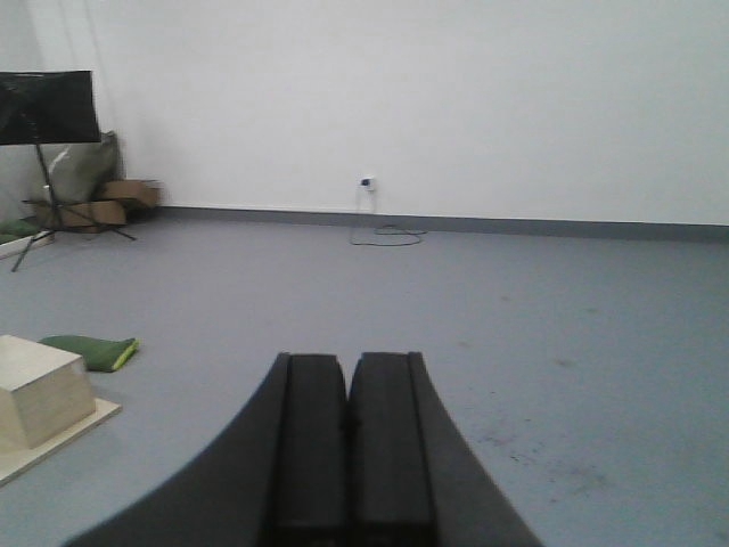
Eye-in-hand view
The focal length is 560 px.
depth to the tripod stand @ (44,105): 420 centimetres.
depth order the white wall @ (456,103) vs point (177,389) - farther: The white wall @ (456,103).
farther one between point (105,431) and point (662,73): Point (662,73).
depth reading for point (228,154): 432 centimetres.
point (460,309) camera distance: 230 centimetres.
